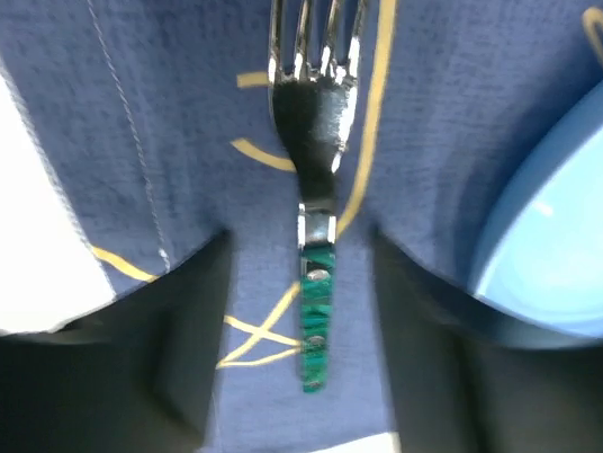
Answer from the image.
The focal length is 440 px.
**Question:** Is the blue plate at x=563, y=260 inside 30 cm of the manipulator's finger tips? Reply YES or NO.
**Answer:** YES

**Question:** What forward advance puts the fingertips level with the fork? Tell me briefly.
**Answer:** 0.8 cm in the pointing direction.

**Question:** Is the gripper pointing at the fork tightly enough, meaning within 2.9 cm? Reply YES or NO.
**Answer:** NO

